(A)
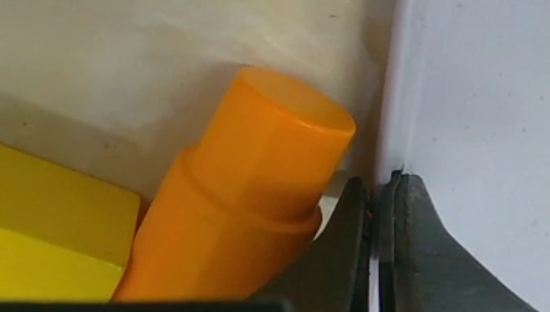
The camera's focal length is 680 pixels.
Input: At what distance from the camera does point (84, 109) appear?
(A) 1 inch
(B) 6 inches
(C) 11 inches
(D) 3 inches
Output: B
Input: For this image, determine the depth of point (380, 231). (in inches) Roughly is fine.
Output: 5 inches
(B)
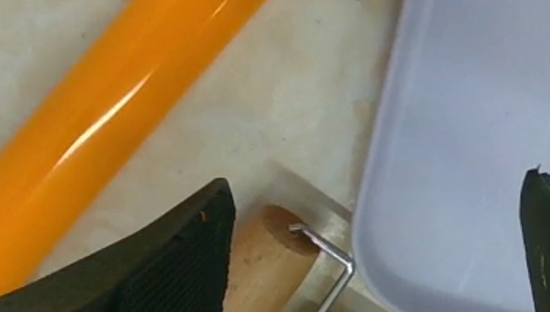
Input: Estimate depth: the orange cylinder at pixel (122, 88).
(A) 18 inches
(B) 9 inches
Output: B
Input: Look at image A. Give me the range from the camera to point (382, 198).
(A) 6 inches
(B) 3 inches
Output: A
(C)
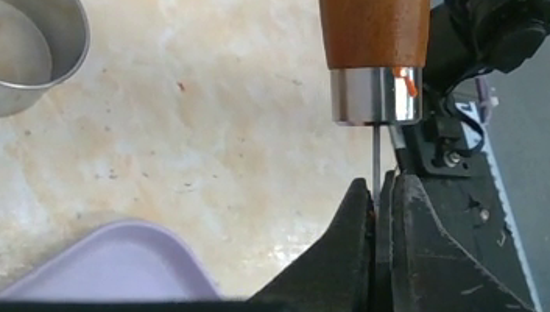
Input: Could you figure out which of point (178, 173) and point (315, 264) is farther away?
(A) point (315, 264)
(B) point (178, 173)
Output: B
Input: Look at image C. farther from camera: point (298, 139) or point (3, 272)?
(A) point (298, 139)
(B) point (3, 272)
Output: A
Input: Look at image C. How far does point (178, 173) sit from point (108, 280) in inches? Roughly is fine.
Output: 3 inches
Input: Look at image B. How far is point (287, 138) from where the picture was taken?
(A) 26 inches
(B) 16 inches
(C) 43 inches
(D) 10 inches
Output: D
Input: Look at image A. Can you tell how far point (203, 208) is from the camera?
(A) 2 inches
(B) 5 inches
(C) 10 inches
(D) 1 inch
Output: B
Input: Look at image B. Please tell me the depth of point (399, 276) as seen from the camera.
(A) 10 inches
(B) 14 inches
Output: A
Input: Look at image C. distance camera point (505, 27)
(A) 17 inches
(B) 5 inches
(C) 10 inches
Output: A
